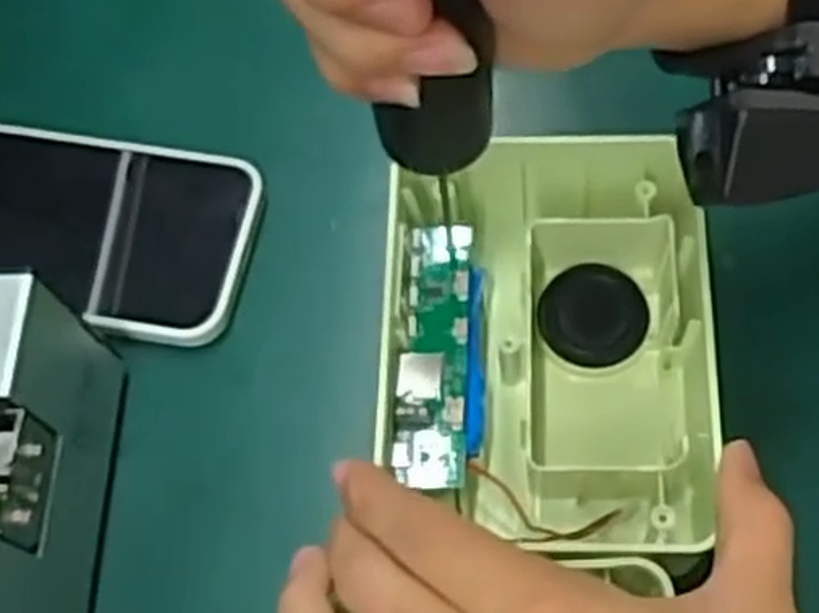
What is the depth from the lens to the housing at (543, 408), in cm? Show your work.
Edges: (554, 137), (554, 555)
True span parallel to the image plane ≈ 14.2 cm
Apparent span = 555 − 137 = 418 px
Focal length ≈ 1080 px
Depth = focal length × true span / apparent span = 1080 × 14.2 / 418 = 36.7 cm
